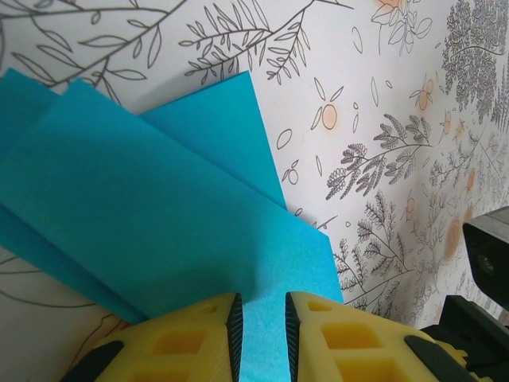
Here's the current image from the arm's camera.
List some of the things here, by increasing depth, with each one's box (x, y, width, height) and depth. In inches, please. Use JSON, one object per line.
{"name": "blue paper sheet", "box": [0, 83, 341, 298], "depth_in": 2.9}
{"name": "blue paper sheet", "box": [0, 69, 284, 254], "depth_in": 3.2}

